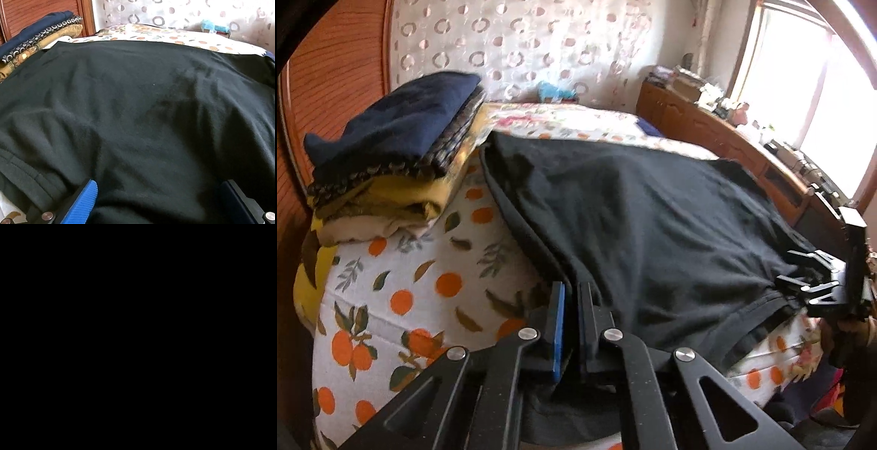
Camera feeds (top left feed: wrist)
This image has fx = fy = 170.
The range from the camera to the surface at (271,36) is 1.45m.
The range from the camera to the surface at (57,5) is 0.95m.
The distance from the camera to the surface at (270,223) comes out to 0.05m.
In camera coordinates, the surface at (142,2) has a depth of 1.87m.
